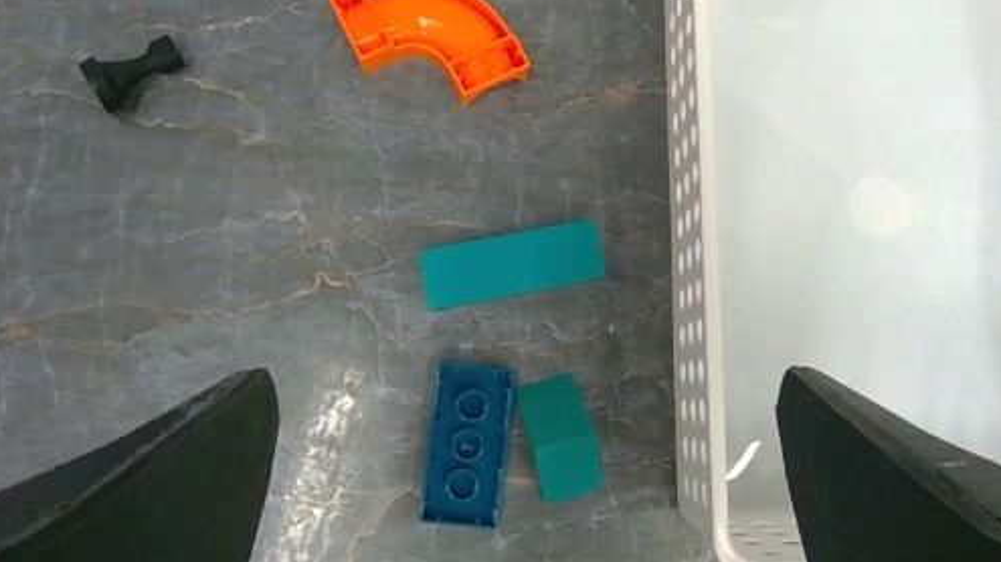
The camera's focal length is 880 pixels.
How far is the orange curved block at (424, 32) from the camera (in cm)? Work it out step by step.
Physical size ≈ 8.8 cm
Opposite edges: (330, 2), (530, 66)
Apparent size = √((530 − 330)² + (66 − 2)²) = 210 px
Depth = focal length × physical size / apparent size = 880 × 8.8 / 210 = 36.9 cm
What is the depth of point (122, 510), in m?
0.093
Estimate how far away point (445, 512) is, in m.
0.351
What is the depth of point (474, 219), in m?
0.375
